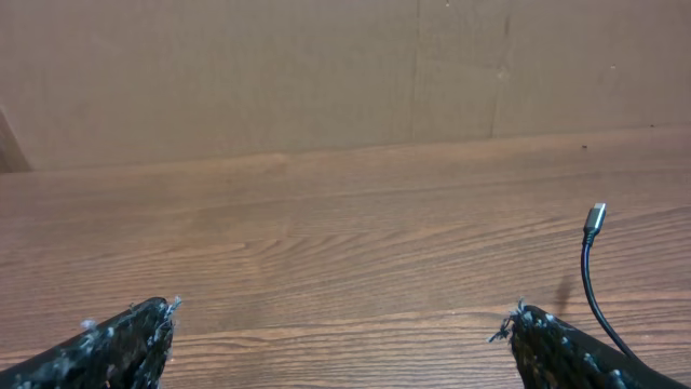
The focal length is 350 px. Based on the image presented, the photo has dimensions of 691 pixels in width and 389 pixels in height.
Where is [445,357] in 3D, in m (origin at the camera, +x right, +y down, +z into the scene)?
(0.075, 0.123, 0.265)

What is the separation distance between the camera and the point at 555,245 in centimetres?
36.9

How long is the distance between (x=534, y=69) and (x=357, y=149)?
1.068 ft

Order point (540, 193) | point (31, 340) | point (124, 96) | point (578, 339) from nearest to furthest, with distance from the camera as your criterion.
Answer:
point (578, 339) < point (31, 340) < point (540, 193) < point (124, 96)

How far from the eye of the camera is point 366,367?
26.0cm

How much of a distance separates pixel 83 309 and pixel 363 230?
0.285 m

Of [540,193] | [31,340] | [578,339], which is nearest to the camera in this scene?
[578,339]

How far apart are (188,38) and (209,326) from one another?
431 millimetres

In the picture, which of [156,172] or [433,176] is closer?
[433,176]

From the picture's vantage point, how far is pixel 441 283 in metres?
0.330

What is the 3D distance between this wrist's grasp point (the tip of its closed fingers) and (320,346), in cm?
20.4

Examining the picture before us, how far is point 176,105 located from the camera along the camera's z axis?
0.568 metres

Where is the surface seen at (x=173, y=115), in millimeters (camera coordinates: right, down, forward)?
(-286, -132, 576)

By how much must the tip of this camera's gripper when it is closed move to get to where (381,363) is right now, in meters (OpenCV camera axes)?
(0.027, 0.093, 0.168)

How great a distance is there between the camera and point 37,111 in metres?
0.559

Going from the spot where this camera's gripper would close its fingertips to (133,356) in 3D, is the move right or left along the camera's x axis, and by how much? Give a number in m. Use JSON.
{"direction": "left", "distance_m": 0.048}

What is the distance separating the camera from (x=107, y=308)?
0.322 metres

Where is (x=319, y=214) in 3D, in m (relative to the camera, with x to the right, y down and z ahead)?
(-0.035, 0.024, 0.442)

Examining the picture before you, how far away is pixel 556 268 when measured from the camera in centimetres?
34.0

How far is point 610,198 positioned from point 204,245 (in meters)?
0.502

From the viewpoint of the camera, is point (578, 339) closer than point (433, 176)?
Yes

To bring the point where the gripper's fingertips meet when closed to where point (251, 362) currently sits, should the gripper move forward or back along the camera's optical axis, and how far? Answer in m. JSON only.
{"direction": "forward", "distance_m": 0.173}

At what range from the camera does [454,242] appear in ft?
1.254

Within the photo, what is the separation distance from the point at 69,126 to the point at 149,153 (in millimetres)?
127

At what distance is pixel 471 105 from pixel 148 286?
546mm

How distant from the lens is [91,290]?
0.345 metres

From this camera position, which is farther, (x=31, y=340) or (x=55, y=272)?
(x=55, y=272)
